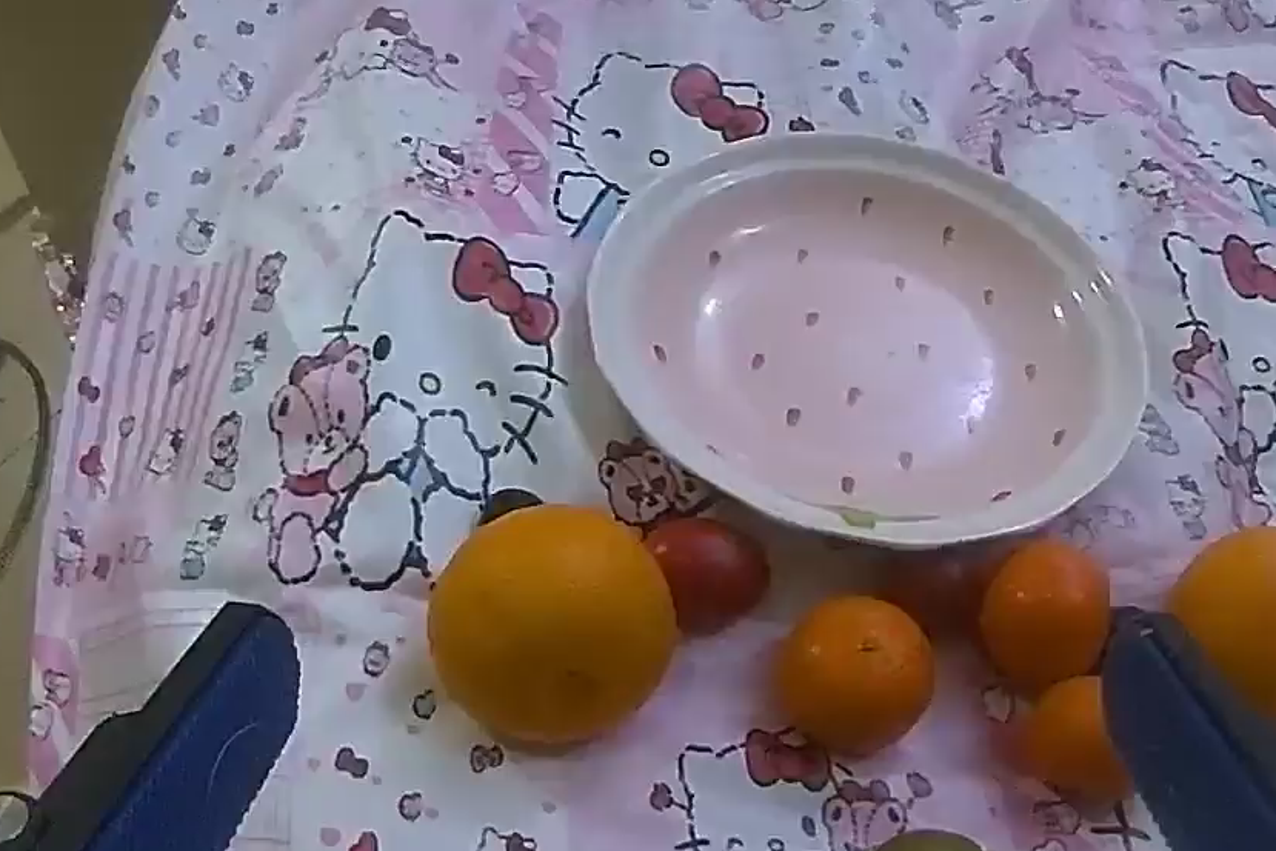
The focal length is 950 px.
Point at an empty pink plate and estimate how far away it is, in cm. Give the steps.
Pixel: (870, 343)
Edge pixels: (602, 246), (1136, 432)
Size in the image = √((1136 - 602)² + (432 - 246)²) = 565 px
Real size ≈ 19.7 cm
Depth = focal length × real size / size in the image = 950 × 19.7 / 565 = 33.1 cm
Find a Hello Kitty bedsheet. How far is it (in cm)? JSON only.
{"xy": [1001, 5], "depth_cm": 51.1}
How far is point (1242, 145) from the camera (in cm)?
44.6
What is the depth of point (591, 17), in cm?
46.2
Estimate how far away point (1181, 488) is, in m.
0.300
